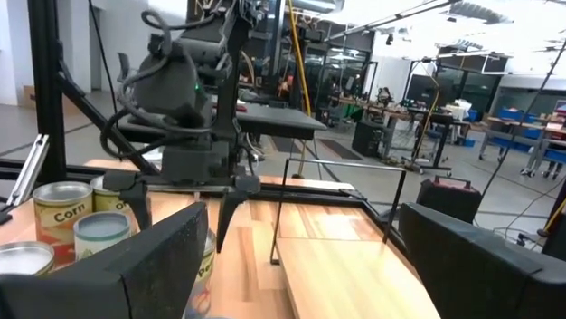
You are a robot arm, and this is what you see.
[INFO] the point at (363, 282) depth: 403 mm
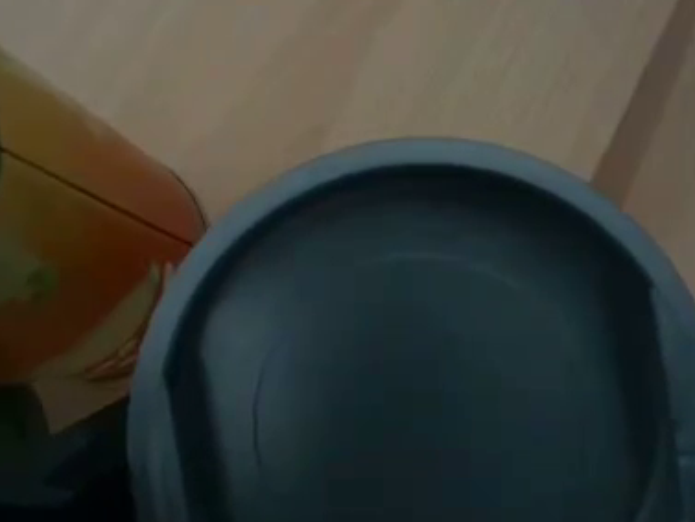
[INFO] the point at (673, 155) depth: 207 mm
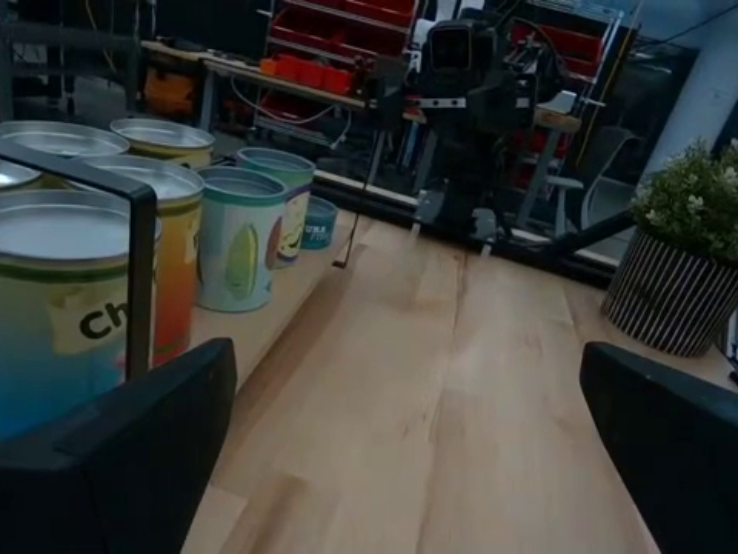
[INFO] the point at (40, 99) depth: 3158 mm
